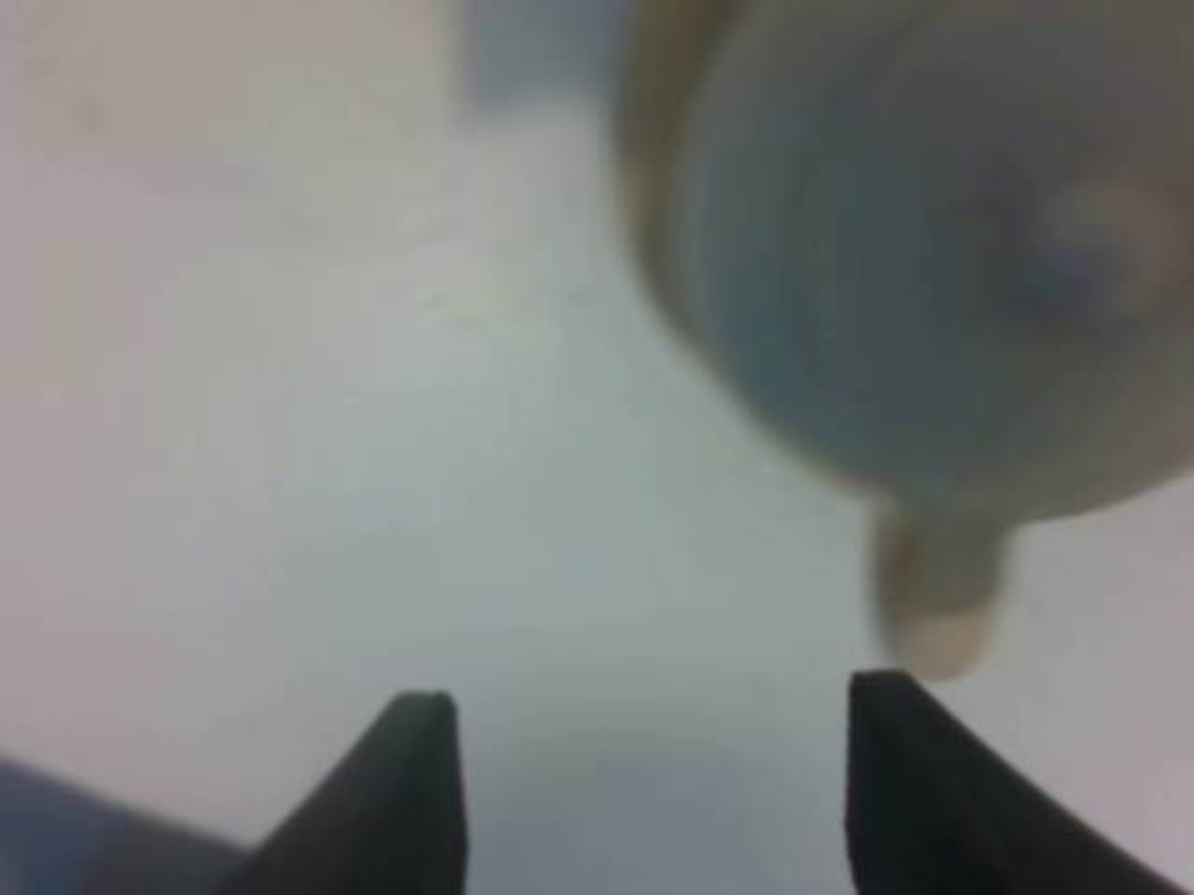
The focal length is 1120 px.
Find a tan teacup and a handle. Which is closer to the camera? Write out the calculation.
Tan teacup: at (909, 213), depth ≈ 18.7 cm
Handle: at (939, 560), depth ≈ 21.4 cm
Compare the depths: 18.7 < 21.4
Answer: tan teacup
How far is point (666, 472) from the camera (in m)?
0.211
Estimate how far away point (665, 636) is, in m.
0.225
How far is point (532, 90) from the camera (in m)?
0.186
